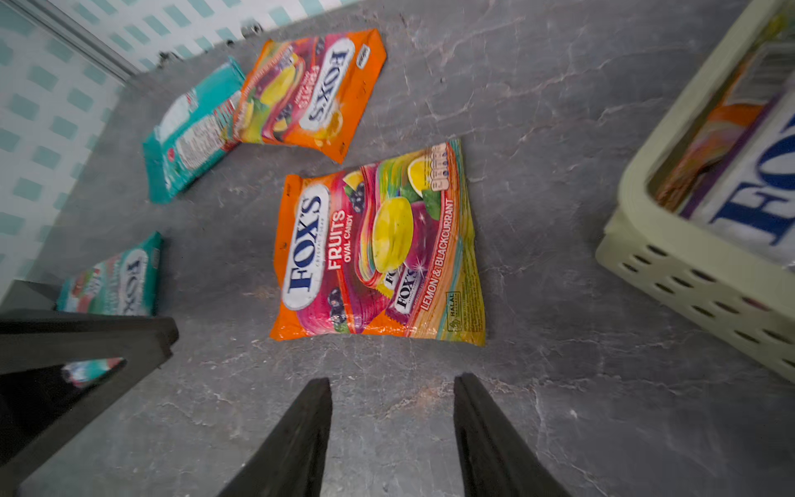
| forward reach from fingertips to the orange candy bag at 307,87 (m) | 0.26 |
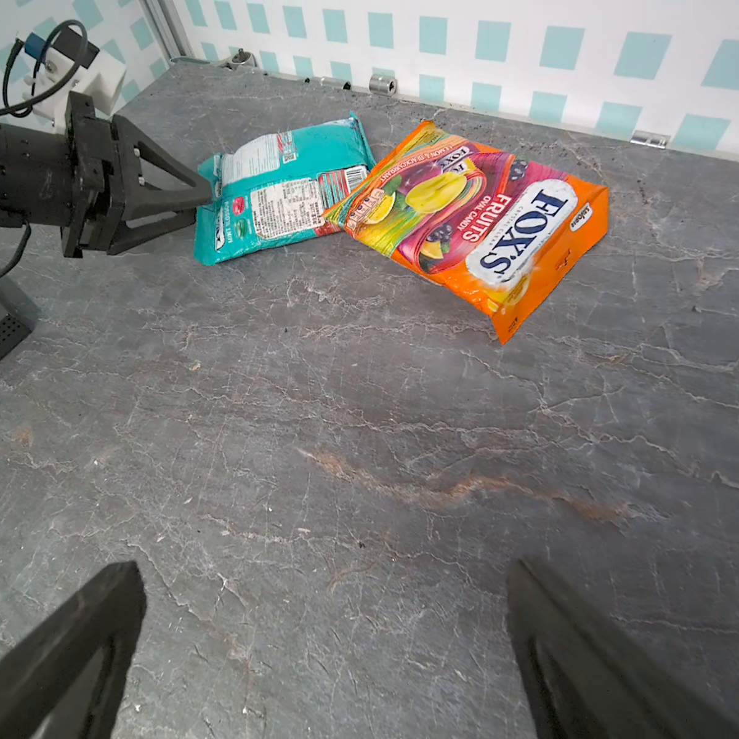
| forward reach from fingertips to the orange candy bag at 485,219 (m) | 0.25 |
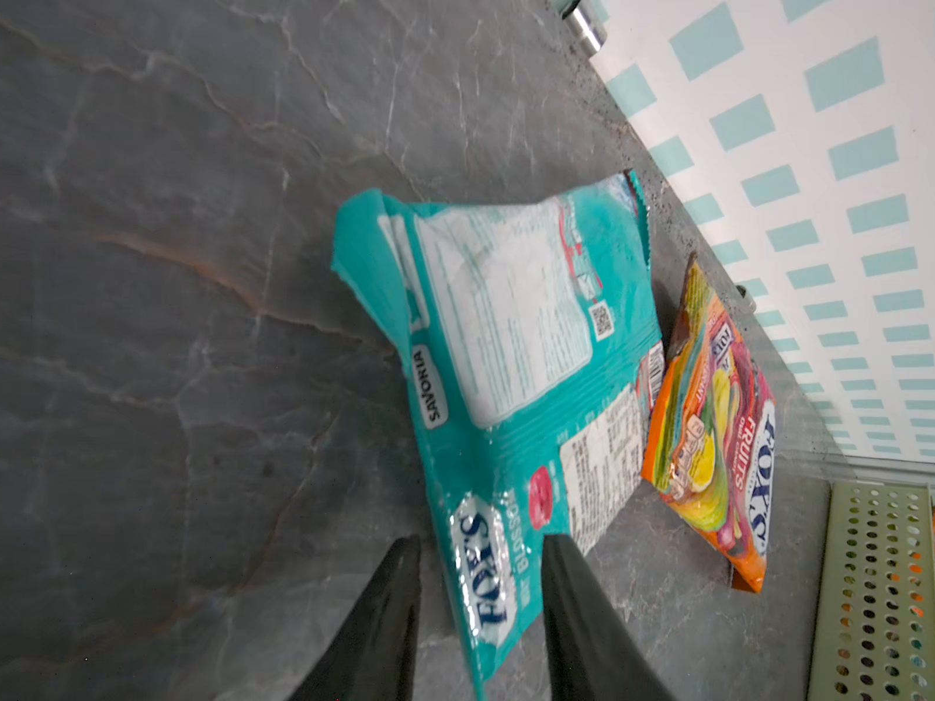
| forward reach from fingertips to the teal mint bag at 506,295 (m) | 0.05 |
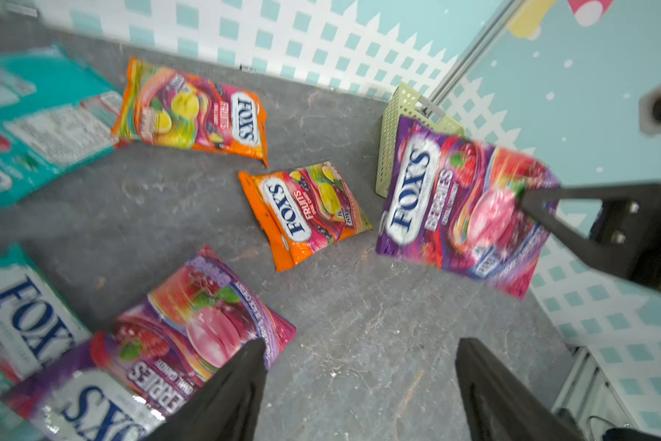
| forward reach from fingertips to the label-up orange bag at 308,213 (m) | 0.26 |
